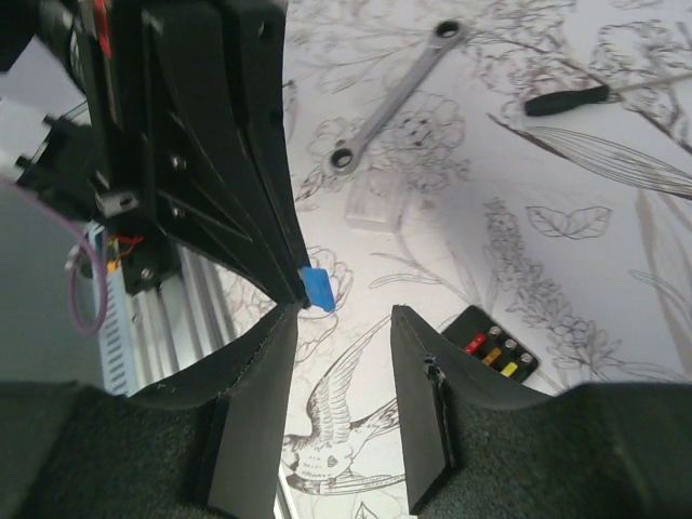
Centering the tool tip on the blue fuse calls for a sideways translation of 0.8 centimetres left.
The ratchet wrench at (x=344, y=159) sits 34.8 centimetres from the gripper's fingertips.
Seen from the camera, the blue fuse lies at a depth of 17.8 centimetres.
